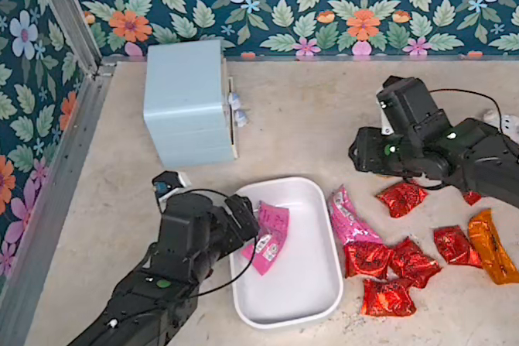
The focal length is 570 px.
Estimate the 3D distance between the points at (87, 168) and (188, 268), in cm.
48.2
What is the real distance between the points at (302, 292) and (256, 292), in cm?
7.4
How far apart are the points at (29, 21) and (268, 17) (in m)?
0.447
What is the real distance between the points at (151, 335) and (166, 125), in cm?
43.8
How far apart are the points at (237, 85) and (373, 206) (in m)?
0.390
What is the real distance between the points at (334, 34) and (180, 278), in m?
0.679
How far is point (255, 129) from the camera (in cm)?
111.3
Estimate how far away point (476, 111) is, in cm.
112.7
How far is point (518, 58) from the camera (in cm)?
126.6
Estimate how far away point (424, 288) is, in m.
0.886
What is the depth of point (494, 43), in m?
1.232
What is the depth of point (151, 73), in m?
0.986
